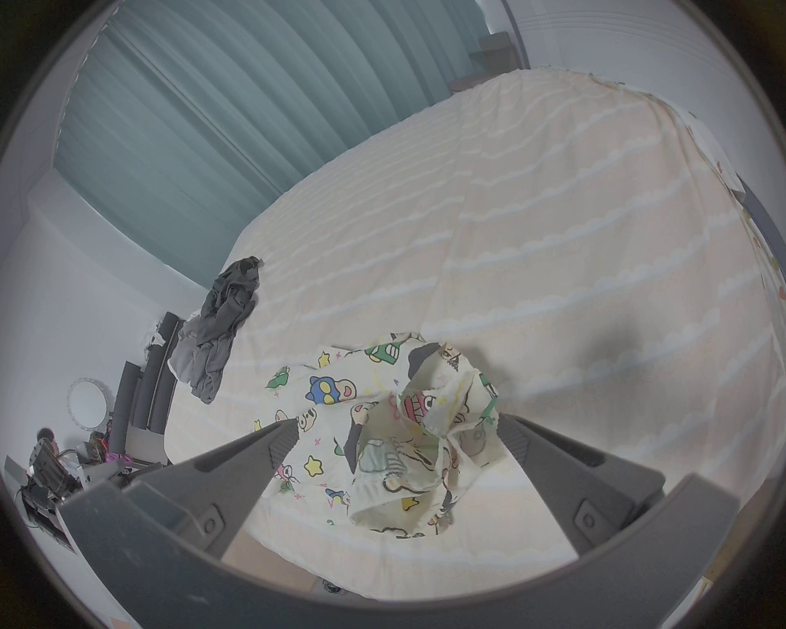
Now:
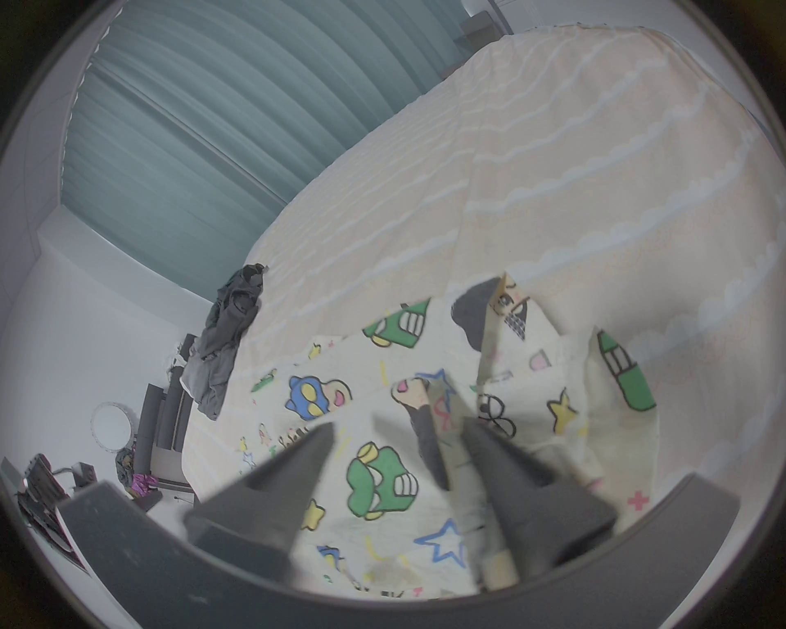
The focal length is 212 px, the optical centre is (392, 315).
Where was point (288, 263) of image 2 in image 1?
[286, 265]
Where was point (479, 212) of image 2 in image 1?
[454, 267]
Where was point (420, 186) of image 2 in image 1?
[413, 225]
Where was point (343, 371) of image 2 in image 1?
[350, 374]
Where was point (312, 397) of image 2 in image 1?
[327, 390]
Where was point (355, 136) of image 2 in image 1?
[357, 135]
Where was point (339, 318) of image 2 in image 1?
[339, 331]
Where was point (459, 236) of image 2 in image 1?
[436, 284]
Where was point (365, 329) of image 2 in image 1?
[366, 350]
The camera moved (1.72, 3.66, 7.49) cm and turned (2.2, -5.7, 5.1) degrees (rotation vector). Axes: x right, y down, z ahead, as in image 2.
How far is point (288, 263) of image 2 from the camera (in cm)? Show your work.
Match in image 1: (286, 265)
Lens distortion: too large to triangulate
Estimated depth ≈ 49.1 cm
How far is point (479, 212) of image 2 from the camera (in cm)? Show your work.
Match in image 1: (454, 267)
Lens distortion: too large to triangulate
Estimated depth ≈ 17.5 cm
